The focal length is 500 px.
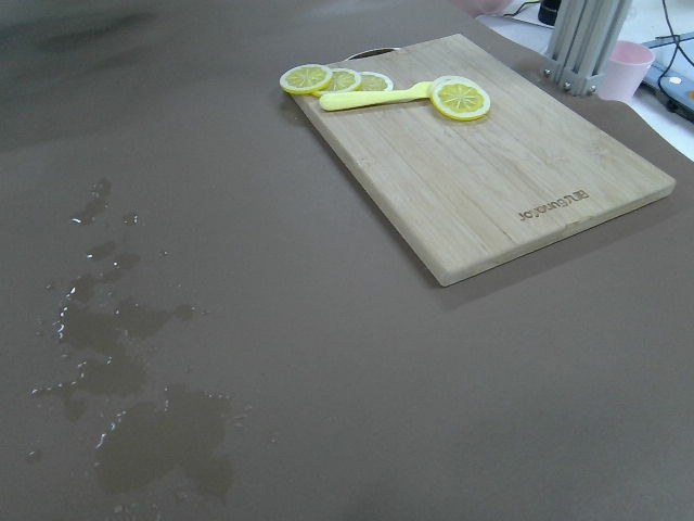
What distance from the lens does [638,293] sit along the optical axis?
37.1 cm

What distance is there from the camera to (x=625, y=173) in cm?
43.9

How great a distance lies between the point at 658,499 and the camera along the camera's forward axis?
273 mm

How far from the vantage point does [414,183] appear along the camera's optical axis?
1.412ft

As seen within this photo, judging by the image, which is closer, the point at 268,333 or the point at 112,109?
the point at 268,333

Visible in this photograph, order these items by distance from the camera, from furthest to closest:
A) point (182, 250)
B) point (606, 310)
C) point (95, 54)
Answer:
point (95, 54) → point (182, 250) → point (606, 310)

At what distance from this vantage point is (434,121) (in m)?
0.495

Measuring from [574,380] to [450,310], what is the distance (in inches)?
3.58

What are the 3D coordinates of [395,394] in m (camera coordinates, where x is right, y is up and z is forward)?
(0.030, -0.085, 0.316)

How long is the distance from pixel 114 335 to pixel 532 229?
1.043 ft

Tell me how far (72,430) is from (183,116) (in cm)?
34.6

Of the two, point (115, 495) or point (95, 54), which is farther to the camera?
point (95, 54)

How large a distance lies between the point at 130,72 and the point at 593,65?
52.4 cm

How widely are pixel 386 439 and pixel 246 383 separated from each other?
9.5 cm

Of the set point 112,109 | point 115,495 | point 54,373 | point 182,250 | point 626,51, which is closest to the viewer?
point 115,495

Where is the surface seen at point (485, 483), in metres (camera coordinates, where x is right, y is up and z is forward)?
(0.076, -0.125, 0.279)

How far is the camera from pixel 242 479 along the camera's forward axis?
0.922 feet

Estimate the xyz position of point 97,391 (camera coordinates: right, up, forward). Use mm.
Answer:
(-159, -84, 317)

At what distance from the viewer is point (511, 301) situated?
36.6 cm

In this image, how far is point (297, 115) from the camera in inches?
21.02

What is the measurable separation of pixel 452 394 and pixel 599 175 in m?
0.252

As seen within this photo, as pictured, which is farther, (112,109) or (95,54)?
(95,54)

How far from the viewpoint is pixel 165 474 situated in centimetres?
28.2
